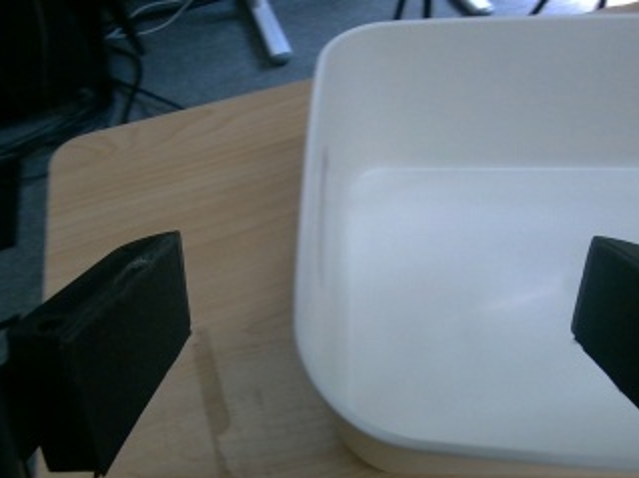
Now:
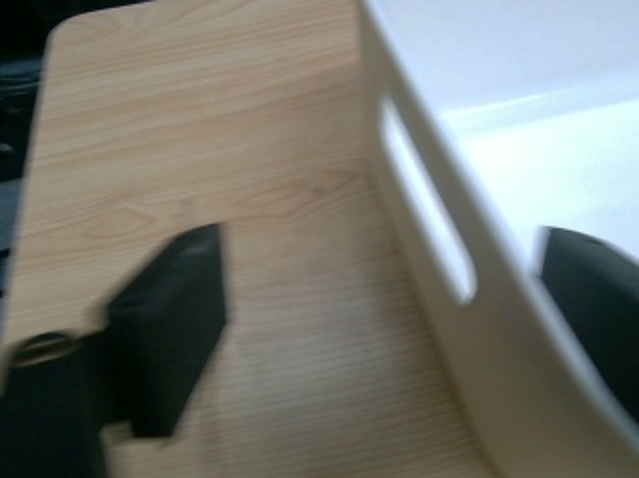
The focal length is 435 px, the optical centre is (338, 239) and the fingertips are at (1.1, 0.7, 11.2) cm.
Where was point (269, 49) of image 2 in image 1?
[259, 165]
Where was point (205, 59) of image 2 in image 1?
[200, 178]
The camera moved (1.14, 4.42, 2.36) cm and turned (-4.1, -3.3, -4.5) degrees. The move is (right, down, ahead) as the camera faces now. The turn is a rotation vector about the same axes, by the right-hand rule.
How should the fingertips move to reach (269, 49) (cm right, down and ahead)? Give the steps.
In image 1: (259, 165)
Lens distortion: small
Corrected for the turn = (259, 165) rotated by (4.1, 3.3, 4.5) degrees = (291, 128)
Shift in y = 128 − 49 = 79 px
Pixels from centre = 128 − 239 = -111 px
Depth = (focal length × move down − pixels from centre × move ahead) / shift = (435 × 4.42 − (-111) × 2.36) / 79 = (1922.7 − (-261.96)) / 79 = 2184.66 / 79 = 27.7 cm
Right of the camera = (x − centre x) × depth / focal length = (269 − 338) × 27.7 / 435 = -4.4 cm
Down from the camera = (y − centre y) × depth / focal length = (49 − 239) × 27.7 / 435 = -12.1 cm
Offset = (right, down, depth) − fingertips = (-4.4, -12.1, 27.7) − (1.1, 0.7, 11.2) = (-5.5, -12.8, 16.5) cm
Between the fingers? no
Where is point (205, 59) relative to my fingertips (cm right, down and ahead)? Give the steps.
In image 1: (200, 178)
Lens distortion: small
Corrected for the turn = (200, 178) rotated by (4.1, 3.3, 4.5) degrees = (232, 137)
Shift in y = 137 − 59 = 78 px
Pixels from centre = 137 − 239 = -102 px
Depth = (focal length × move down − pixels from centre × move ahead) / shift = (435 × 4.42 − (-102) × 2.36) / 78 = (1922.7 − (-240.72)) / 78 = 2163.42 / 78 = 27.7 cm
Right of the camera = (x − centre x) × depth / focal length = (205 − 338) × 27.7 / 435 = -8.5 cm
Down from the camera = (y − centre y) × depth / focal length = (59 − 239) × 27.7 / 435 = -11.5 cm
Offset = (right, down, depth) − fingertips = (-8.5, -11.5, 27.7) − (1.1, 0.7, 11.2) = (-9.6, -12.2, 16.5) cm
Between the fingers? no
